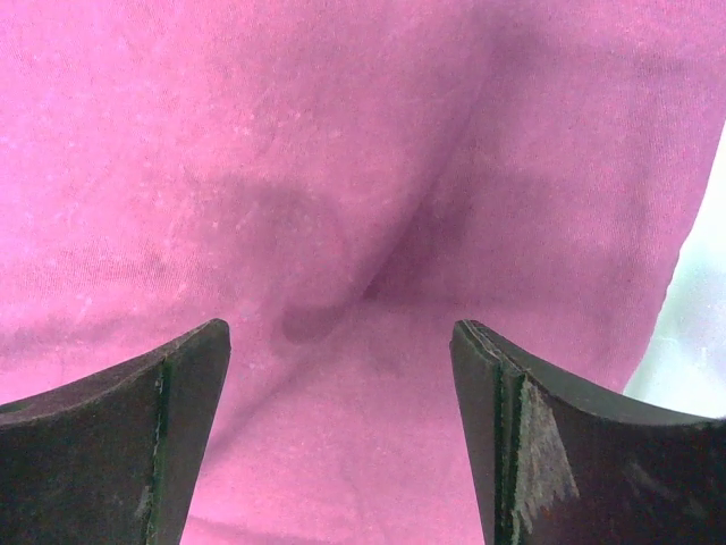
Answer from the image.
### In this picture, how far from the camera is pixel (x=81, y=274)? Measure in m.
About 0.185 metres.

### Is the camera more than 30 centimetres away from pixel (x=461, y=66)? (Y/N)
N.

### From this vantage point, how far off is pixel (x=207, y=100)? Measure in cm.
About 15.9 centimetres.

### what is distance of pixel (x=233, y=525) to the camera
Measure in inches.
About 9.1 inches.

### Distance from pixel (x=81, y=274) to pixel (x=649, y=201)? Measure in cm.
About 22.7 centimetres.

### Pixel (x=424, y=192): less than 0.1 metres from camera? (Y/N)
N.

